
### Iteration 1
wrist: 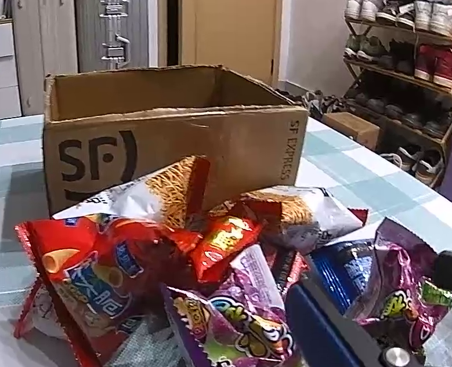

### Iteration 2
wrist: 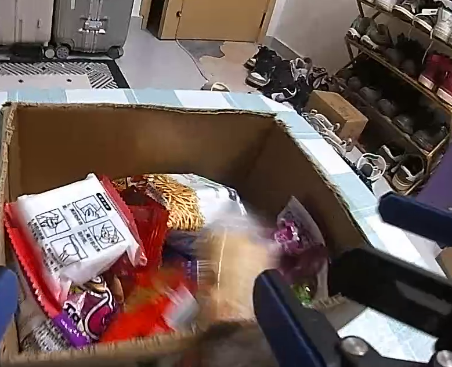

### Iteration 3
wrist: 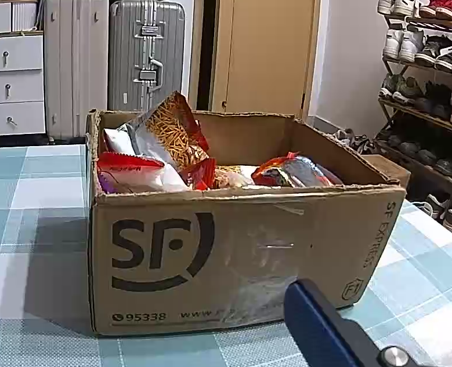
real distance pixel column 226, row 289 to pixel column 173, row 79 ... 2.014m
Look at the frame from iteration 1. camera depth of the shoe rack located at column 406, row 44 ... 1.873m
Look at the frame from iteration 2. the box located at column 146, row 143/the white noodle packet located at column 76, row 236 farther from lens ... the box
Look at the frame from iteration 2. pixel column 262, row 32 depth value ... 3.132m
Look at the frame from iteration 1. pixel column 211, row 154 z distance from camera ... 0.317m
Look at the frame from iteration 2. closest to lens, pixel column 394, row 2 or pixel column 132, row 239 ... pixel column 132, row 239
